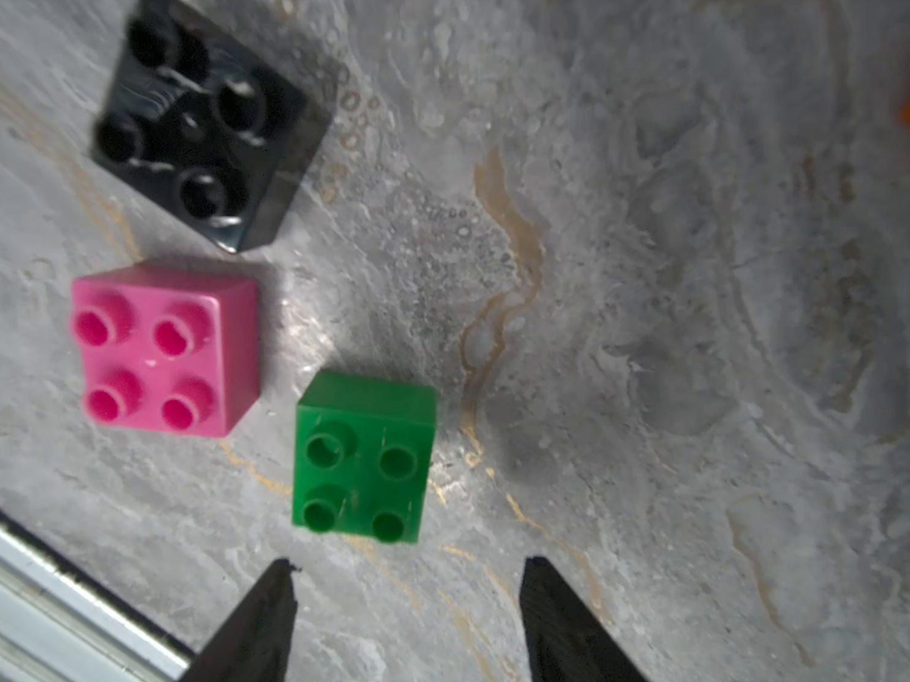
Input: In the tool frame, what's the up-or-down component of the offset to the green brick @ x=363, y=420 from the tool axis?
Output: 3.5 cm up
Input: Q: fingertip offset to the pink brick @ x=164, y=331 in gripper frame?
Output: 5.3 cm to the left; 5.2 cm up; 1.6 cm forward
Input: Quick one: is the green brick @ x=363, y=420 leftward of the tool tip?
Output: yes
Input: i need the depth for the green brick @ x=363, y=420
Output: about 9.0 cm
